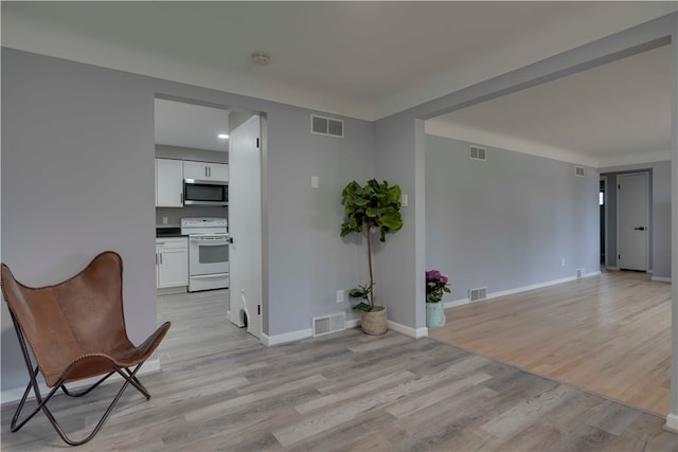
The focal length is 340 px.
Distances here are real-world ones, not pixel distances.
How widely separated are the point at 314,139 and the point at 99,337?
244cm

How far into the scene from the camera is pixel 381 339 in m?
3.42

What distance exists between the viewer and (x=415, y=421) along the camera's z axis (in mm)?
2023

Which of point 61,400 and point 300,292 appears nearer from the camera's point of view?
point 61,400

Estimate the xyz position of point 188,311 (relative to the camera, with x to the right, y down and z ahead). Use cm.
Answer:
(-199, 113, 450)

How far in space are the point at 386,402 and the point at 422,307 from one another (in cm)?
142

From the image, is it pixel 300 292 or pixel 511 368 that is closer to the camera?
pixel 511 368

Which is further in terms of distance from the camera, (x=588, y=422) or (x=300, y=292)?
(x=300, y=292)

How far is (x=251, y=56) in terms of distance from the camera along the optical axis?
2.71m

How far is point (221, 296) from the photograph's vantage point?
5398mm

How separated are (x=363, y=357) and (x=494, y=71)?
258 centimetres

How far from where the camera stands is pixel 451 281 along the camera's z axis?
4.60 metres

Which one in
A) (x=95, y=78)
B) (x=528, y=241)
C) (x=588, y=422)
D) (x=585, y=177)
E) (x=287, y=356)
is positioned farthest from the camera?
(x=585, y=177)

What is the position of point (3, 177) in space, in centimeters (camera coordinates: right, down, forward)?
(-216, -31, 220)

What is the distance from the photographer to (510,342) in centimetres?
332

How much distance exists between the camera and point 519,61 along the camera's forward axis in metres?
2.53

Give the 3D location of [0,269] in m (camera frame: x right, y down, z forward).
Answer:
(-1.86, 0.24, 1.88)

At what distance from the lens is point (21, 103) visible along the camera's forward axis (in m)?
2.25

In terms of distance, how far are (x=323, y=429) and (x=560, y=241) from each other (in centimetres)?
597

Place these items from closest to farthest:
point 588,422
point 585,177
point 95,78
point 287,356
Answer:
point 588,422, point 95,78, point 287,356, point 585,177

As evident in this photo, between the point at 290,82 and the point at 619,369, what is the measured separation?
3658 mm

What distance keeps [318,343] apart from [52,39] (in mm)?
3127

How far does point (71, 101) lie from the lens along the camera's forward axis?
241 cm
